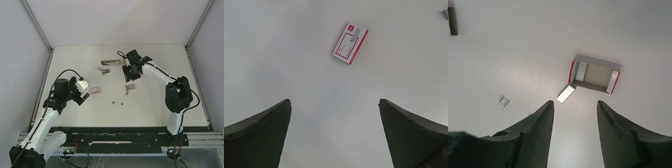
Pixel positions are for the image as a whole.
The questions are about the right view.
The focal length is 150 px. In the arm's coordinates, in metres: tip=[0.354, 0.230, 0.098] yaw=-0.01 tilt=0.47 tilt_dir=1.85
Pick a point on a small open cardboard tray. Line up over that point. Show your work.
Small open cardboard tray: pixel (595, 75)
Where the gripper would land: (583, 72)
Gap right in the image ≈ 0.018 m
Gap up in the image ≈ -0.005 m
Image right, in the arm's axes = (cos(yaw), sin(yaw)) = (cos(-0.01), sin(-0.01)) = (1.000, -0.010)
Image up, in the arm's axes = (-sin(yaw), cos(yaw)) = (0.010, 1.000)
Move = gap right × image right + gap up × image up = 0.018 × (1.000, -0.010) + (-0.005) × (0.010, 1.000) = (0.018, -0.005) m
Target = tip + move = (0.354, 0.230) + (0.018, -0.005) = (0.372, 0.225) m
Distance to move = √(0.018² + (-0.005)²) = 0.019 m
Lined up to begin with (within 0.02 m)? 0.019 < 0.02, so yes
